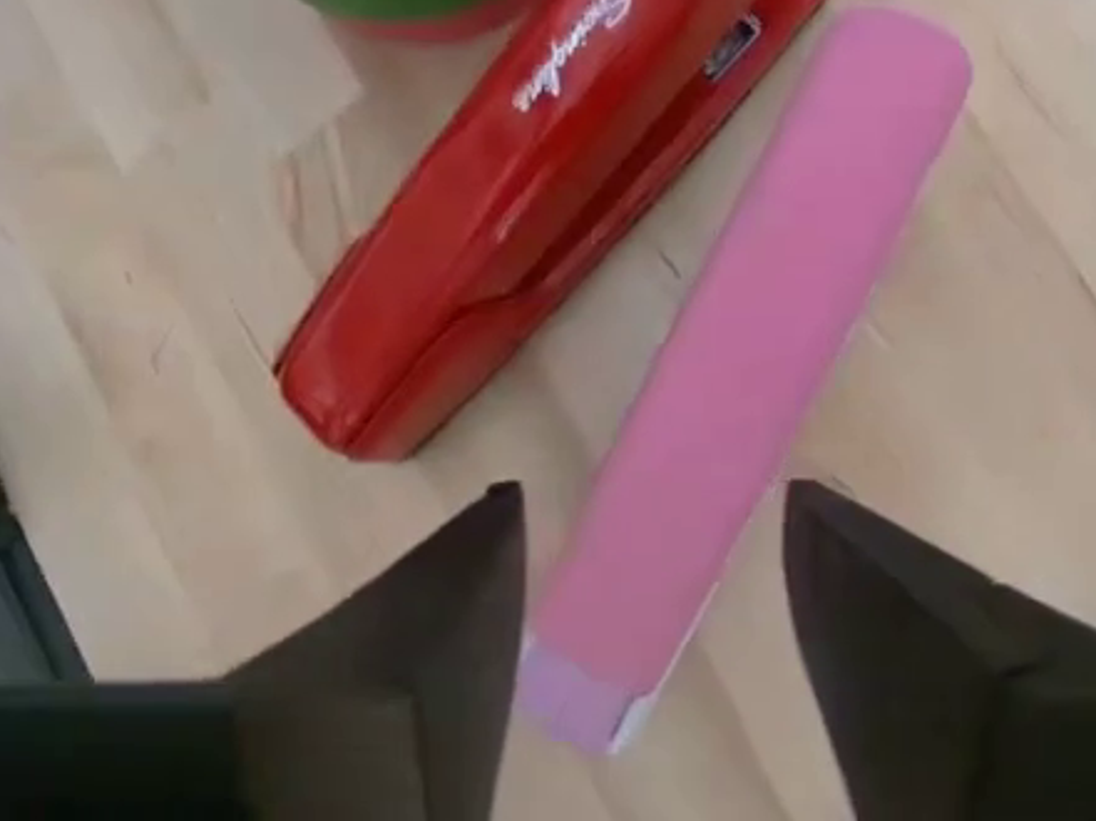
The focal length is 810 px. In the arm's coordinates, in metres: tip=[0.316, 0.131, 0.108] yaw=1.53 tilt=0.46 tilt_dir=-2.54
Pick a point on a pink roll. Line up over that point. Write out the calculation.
Pink roll: at (799, 257)
Going straight down, the gripper lands at: (713, 476)
Error right in the image ≈ 0.015 m
Error up in the image ≈ 0.042 m
Image right, in the arm's axes = (cos(yaw), sin(yaw)) = (cos(1.53), sin(1.53)) = (0.041, 0.999)
Image up, in the arm's axes = (-sin(yaw), cos(yaw)) = (-0.999, 0.041)
Move = error right × image right + error up × image up = 0.015 × (0.041, 0.999) + 0.042 × (-0.999, 0.041) = (-0.041, 0.017) m
Goal = tip + move = (0.316, 0.131) + (-0.041, 0.017) = (0.275, 0.148) m
Length of the move = √((-0.041)² + 0.017²) = 0.044 m
Lined up before the move (within 0.02 m)? 0.044 ≥ 0.02, so no
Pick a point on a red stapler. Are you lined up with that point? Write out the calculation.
Red stapler: at (627, 70)
Going straight down, the gripper lands at: (713, 476)
Error right in the image ≈ -0.020 m
Error up in the image ≈ 0.085 m
Image right, in the arm's axes = (cos(yaw), sin(yaw)) = (cos(1.53), sin(1.53)) = (0.041, 0.999)
Image up, in the arm's axes = (-sin(yaw), cos(yaw)) = (-0.999, 0.041)
Move = error right × image right + error up × image up = -0.020 × (0.041, 0.999) + 0.085 × (-0.999, 0.041) = (-0.086, -0.016) m
Goal = tip + move = (0.316, 0.131) + (-0.086, -0.016) = (0.230, 0.115) m
Length of the move = √((-0.086)² + (-0.016)²) = 0.087 m
Lined up (within 0.02 m)? 0.087 ≥ 0.02, so no
